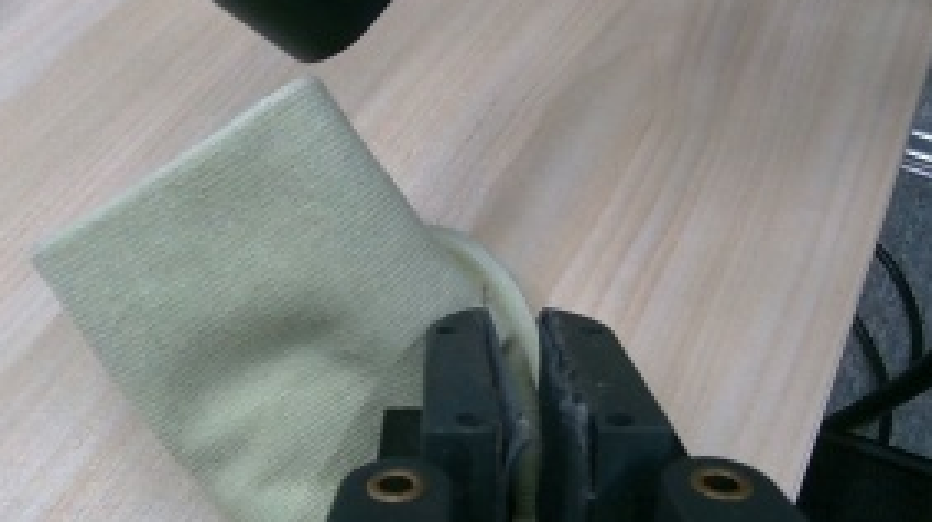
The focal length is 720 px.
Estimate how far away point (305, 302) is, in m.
0.09
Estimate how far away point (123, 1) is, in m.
0.19
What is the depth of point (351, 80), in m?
0.17
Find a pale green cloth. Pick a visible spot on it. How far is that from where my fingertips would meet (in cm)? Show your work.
Where the fingertips would meet: pixel (517, 368), depth ≈ 11.4 cm
Pale green cloth: pixel (259, 279), depth ≈ 8.6 cm
Ahead = object depth - fingertip depth = 8.6 - 11.4 = -2.8 cm
Right of the fingertips ≈ -3.3 cm
Down from the fingertips ≈ -1.2 cm
Distance = sqrt(ahead^2 + right^2 + down^2) = sqrt((-2.8)^2 + (-3.3)^2 + (-1.2)^2) = 4.5 cm
